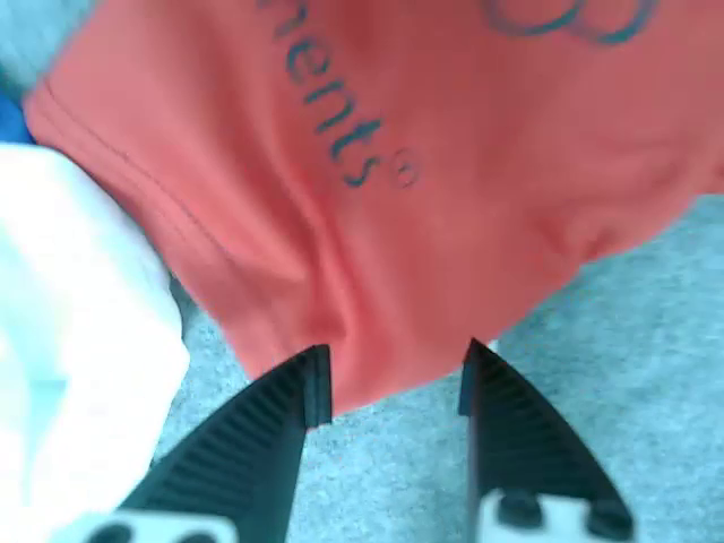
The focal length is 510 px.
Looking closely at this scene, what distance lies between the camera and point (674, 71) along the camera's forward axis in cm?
15.4

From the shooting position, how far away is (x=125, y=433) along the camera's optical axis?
17.5 cm

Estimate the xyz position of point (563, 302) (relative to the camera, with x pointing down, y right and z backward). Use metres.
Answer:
(0.011, 0.076, -0.191)

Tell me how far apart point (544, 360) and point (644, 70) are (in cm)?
10.7

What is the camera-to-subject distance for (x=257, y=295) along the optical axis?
0.184 m

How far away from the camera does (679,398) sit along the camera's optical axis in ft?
0.697

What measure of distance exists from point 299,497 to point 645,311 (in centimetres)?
16.3

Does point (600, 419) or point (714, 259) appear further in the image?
point (600, 419)

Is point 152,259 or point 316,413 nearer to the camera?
point 316,413

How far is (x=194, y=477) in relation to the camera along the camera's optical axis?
8.7 cm

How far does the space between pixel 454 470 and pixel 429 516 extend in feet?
0.097

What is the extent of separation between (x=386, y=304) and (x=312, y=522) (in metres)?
0.117

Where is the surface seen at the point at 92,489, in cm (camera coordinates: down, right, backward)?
(7.6, -9.4, -18.0)

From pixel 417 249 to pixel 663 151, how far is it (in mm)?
84

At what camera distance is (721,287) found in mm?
190

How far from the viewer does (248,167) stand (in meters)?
0.162

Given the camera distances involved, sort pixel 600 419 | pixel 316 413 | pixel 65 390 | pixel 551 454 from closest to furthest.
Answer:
1. pixel 551 454
2. pixel 316 413
3. pixel 65 390
4. pixel 600 419

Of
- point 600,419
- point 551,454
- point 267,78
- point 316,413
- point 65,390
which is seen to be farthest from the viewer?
point 600,419

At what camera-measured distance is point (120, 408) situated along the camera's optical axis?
17.0cm

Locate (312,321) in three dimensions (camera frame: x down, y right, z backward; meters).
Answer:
(0.018, -0.018, -0.188)

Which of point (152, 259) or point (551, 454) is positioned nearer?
point (551, 454)

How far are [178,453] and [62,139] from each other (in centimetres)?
10.6

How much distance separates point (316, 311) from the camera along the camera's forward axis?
187 mm
